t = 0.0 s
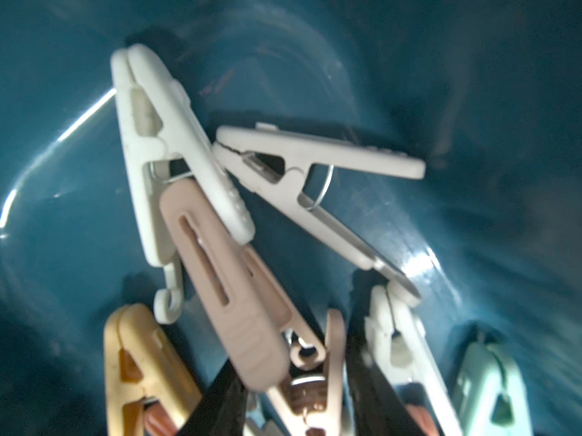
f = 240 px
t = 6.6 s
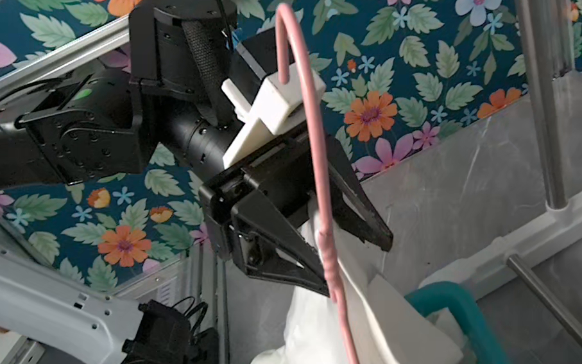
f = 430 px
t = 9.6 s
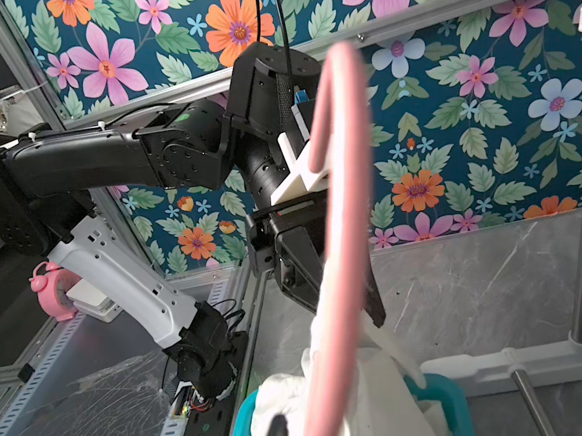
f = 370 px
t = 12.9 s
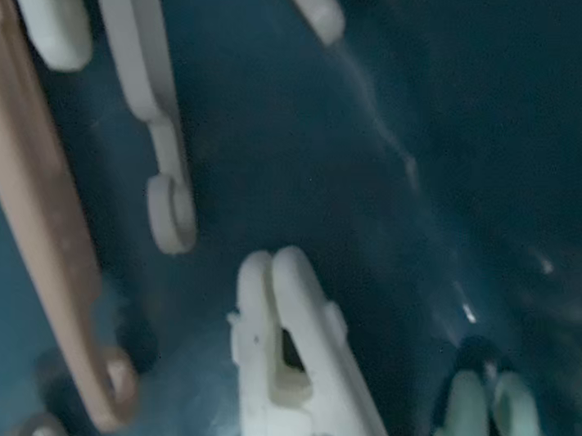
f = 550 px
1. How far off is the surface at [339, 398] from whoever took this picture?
8.5 cm
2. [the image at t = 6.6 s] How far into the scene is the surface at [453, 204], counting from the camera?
65.0 cm
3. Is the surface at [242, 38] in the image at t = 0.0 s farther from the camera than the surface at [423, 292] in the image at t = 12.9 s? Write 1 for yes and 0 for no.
0
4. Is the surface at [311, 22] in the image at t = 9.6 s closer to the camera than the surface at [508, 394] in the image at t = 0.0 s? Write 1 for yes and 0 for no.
0
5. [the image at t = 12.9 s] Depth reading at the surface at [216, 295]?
9.7 cm
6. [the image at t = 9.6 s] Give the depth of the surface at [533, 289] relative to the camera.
59.9 cm
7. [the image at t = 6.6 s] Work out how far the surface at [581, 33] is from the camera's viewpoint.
70.9 cm
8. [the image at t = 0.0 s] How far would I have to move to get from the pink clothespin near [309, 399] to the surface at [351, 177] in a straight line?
7.6 cm
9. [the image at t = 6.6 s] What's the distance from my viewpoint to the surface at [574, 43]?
73.3 cm
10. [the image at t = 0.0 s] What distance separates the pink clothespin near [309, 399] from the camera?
9.0 cm
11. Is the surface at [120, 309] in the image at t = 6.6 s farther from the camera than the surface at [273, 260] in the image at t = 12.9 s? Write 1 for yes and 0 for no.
1
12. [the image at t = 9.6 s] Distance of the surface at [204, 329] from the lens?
55.6 cm
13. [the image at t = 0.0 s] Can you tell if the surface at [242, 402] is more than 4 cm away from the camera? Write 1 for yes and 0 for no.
1
